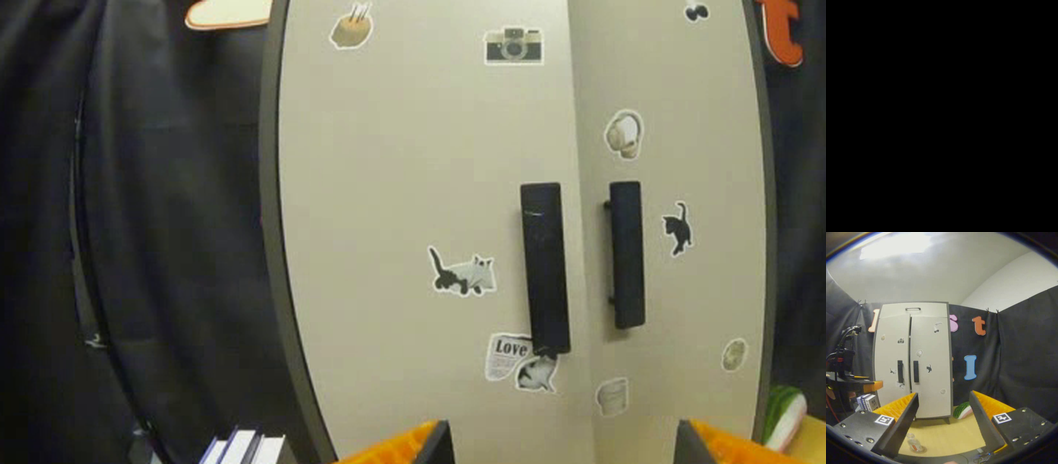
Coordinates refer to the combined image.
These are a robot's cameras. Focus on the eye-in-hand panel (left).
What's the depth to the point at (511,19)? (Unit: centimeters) 32.3 cm
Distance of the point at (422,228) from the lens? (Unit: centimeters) 36.2 cm
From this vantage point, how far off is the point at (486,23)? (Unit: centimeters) 32.8 cm
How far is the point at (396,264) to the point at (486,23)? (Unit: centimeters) 22.3 cm
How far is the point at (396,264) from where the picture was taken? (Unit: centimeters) 37.1 cm
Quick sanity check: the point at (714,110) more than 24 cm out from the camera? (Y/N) Y
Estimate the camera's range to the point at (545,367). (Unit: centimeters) 34.9 cm
